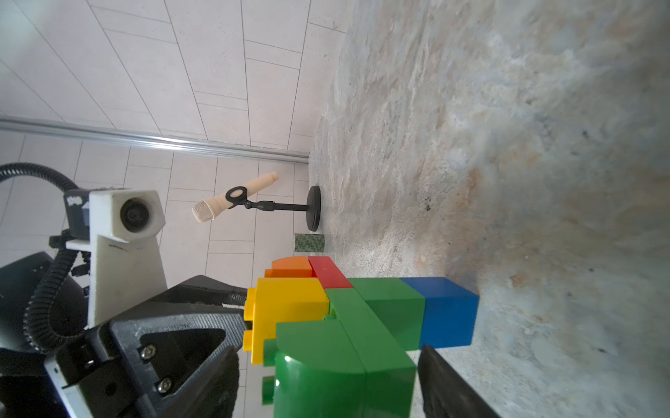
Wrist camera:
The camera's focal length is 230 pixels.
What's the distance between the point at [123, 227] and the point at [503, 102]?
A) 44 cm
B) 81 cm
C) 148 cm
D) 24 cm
D) 24 cm
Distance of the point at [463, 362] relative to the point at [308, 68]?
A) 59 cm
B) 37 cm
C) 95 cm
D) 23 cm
A) 59 cm
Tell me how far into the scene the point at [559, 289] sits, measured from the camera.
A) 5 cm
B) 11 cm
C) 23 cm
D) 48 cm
B) 11 cm
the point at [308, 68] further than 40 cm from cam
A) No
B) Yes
B) Yes
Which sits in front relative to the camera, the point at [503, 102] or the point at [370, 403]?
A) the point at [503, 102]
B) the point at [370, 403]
B) the point at [370, 403]
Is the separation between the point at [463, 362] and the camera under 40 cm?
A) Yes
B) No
A) Yes
